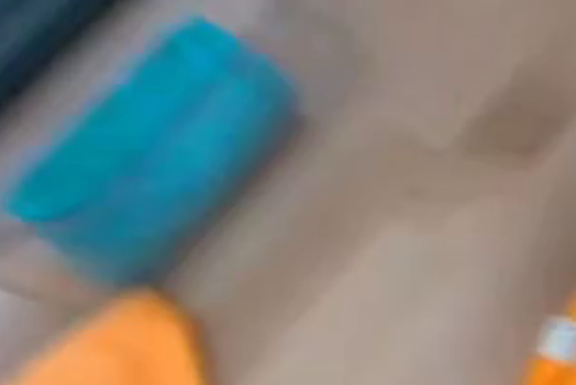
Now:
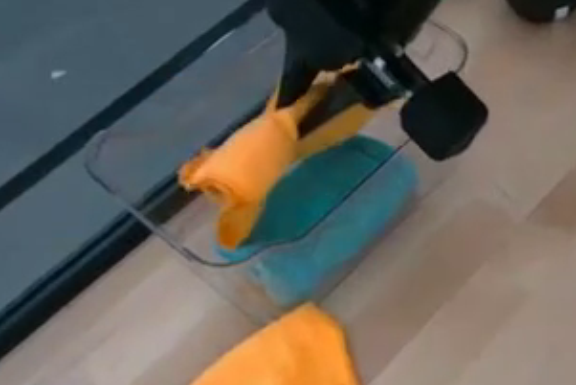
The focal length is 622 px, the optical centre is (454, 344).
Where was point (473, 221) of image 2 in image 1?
[377, 151]
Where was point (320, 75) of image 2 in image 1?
out of view
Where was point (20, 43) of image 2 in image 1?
out of view
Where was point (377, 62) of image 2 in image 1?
out of view
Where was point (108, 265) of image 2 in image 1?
out of view
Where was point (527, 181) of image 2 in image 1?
[453, 87]
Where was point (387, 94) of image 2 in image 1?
out of view
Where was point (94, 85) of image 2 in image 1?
out of view
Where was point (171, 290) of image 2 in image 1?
out of view
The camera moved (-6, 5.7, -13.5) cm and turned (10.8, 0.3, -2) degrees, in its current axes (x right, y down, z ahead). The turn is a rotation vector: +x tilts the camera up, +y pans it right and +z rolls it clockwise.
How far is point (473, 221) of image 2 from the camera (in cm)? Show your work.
Same point in image 1: (377, 151)
Lens distortion: small
With the camera's turn undone = (377, 151) rotated by (-10.8, -0.3, 2) degrees = (381, 271)
Shift in x = 381 - 473 = -92 px
Pixels from centre = 381 - 454 = -73 px
Depth = (focal length * move right - pixels from centre * move ahead) / shift = (622 * (-6) - (-73) * (-13.5)) / (-92) = (-3732 - 985.5) / (-92) = -4717.5 / (-92) = 51.3 cm
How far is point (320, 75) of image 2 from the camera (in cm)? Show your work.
Same point in image 1: out of view, so can't triangulate
Depth by eye ~ 39.6 cm
